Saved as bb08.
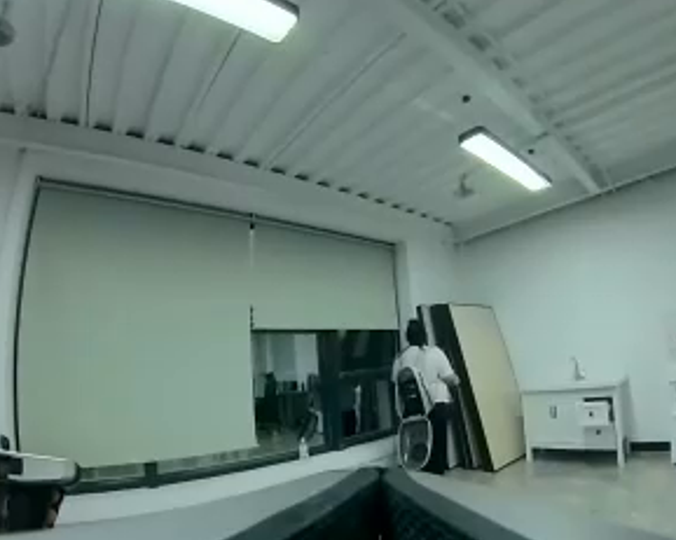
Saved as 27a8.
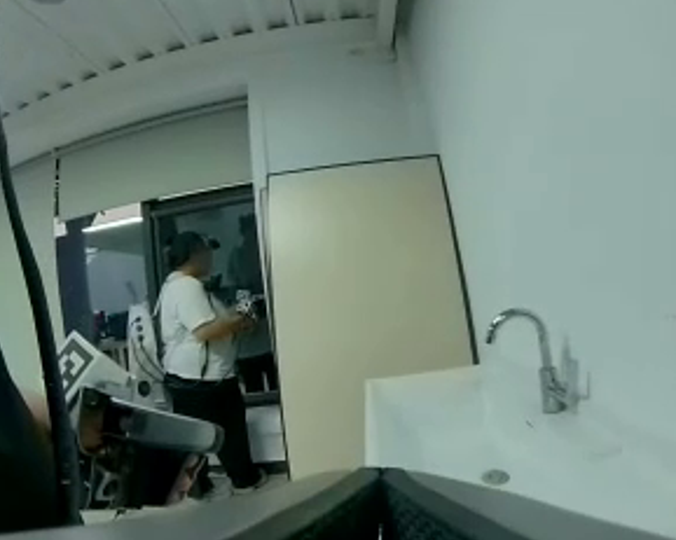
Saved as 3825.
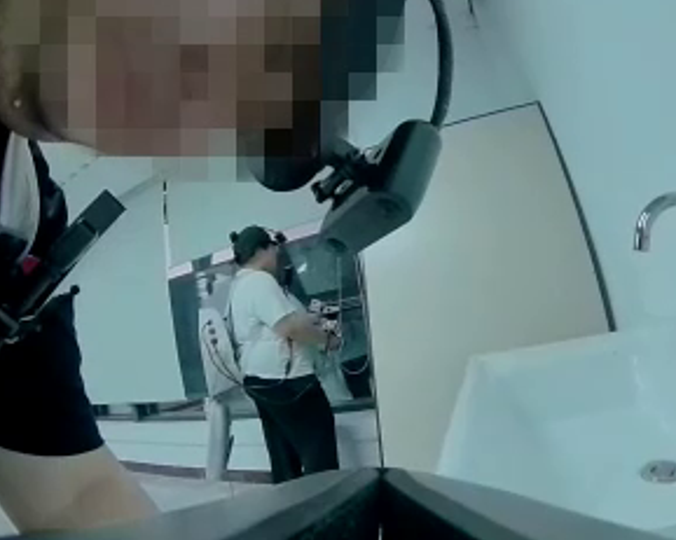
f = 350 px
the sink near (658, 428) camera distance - 0.42 meters
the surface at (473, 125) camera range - 1.43 meters
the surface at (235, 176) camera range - 2.81 meters
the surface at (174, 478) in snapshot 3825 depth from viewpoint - 2.57 meters
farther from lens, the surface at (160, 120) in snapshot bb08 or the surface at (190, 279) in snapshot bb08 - the surface at (190, 279) in snapshot bb08
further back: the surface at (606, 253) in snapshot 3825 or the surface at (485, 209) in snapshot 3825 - the surface at (485, 209) in snapshot 3825
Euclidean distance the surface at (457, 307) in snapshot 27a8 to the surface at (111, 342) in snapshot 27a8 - 2.58 meters
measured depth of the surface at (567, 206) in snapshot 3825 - 1.16 meters
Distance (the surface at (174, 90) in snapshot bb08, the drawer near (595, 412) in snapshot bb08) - 4.06 meters
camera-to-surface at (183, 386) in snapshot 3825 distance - 2.86 meters
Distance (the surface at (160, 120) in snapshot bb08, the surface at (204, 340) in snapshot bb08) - 1.65 meters
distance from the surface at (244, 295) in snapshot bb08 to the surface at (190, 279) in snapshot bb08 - 0.47 meters
